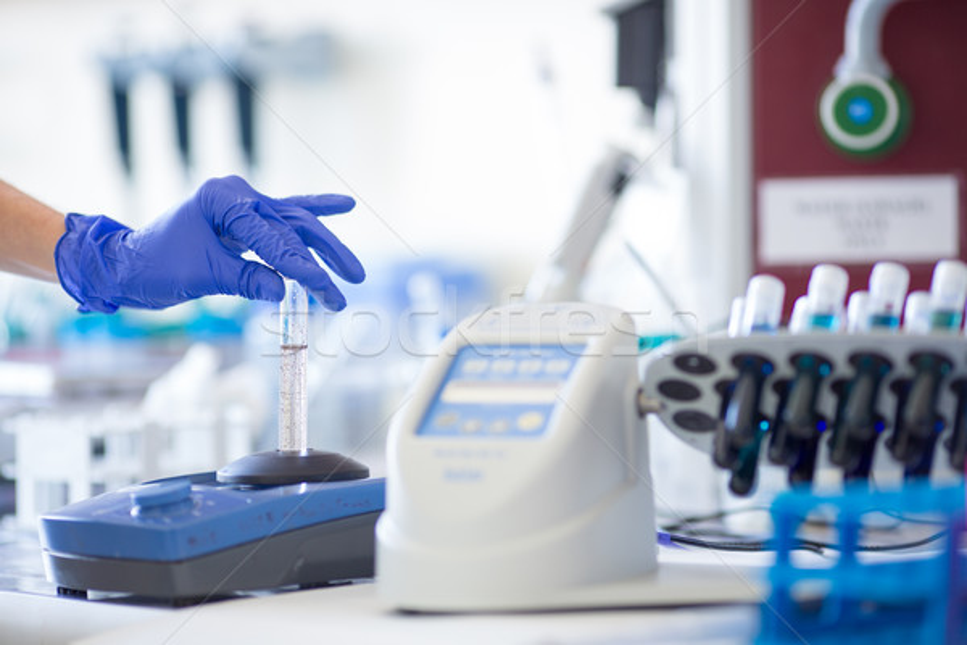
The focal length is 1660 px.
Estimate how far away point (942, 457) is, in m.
0.829
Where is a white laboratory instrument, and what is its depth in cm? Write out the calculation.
Position in the image: (529, 474)
Opposite edges: (500, 310), (551, 607)
Size in the image = sqrt((551 - 500)^2 + (607 - 310)^2) = 301 px
Real size ≈ 14.6 cm
Depth = focal length * real size / size in the image = 1660 * 14.6 / 301 = 80.5 cm
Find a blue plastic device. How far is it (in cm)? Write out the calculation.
Position in the image: (211, 537)
Opposite edges: (44, 547), (373, 528)
Size in the image = sqrt((373 - 44)^2 + (547 - 528)^2) = 330 px
Real size ≈ 17.2 cm
Depth = focal length * real size / size in the image = 1660 * 17.2 / 330 = 86.5 cm
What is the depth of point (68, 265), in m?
1.149
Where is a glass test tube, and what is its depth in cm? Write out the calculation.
Position in the image: (294, 368)
Opposite edges: (292, 450), (294, 281)
Size in the image = sqrt((294 - 292)^2 + (450 - 281)^2) = 169 px
Real size ≈ 10.1 cm
Depth = focal length * real size / size in the image = 1660 * 10.1 / 169 = 99.2 cm
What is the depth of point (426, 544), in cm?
79.3
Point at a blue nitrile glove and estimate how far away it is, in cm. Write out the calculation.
Position in the image: (207, 252)
Opposite edges: (58, 265), (339, 242)
Size in the image = sqrt((339 - 58)^2 + (265 - 242)^2) = 282 px
Real size ≈ 18.2 cm
Depth = focal length * real size / size in the image = 1660 * 18.2 / 282 = 107.1 cm
